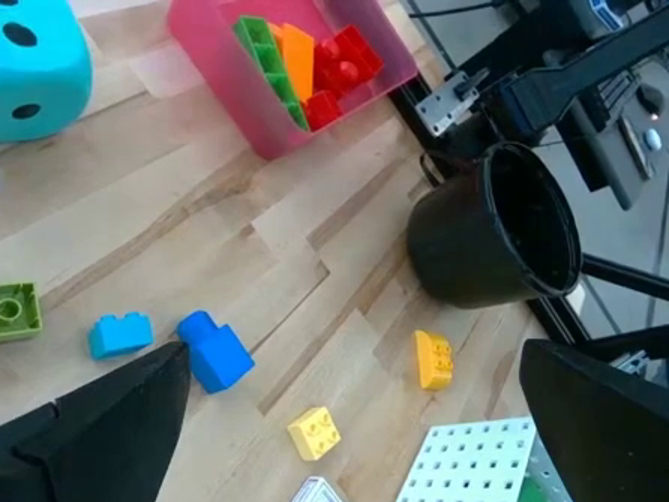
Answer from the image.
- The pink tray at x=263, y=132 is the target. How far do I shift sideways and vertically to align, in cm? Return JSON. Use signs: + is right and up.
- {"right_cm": -6.1, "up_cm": 2.5}
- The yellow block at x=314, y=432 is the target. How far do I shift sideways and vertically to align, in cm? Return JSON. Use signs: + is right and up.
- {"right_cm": -1.3, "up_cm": -20.0}
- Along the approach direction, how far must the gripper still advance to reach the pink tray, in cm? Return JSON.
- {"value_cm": 37.5}
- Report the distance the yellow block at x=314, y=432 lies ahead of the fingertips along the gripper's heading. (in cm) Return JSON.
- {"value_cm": 23.1}
